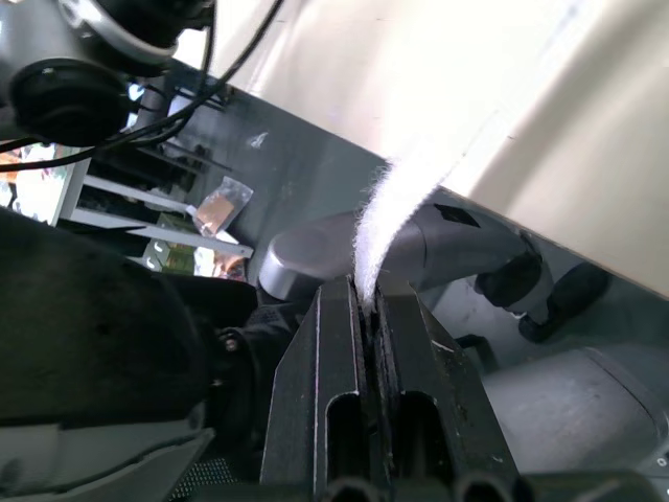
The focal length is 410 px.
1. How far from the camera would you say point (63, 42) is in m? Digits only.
0.222
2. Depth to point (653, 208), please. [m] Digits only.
0.108
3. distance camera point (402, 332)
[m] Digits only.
0.071
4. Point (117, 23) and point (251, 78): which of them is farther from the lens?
point (251, 78)
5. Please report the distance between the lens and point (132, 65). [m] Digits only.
0.249
